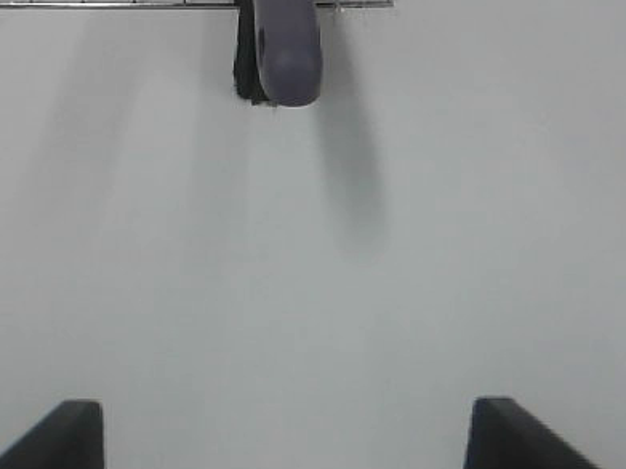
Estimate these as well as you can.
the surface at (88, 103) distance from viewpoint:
51.2 cm.
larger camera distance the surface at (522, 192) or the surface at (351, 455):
The surface at (522, 192).
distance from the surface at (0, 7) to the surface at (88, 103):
13.0 cm.
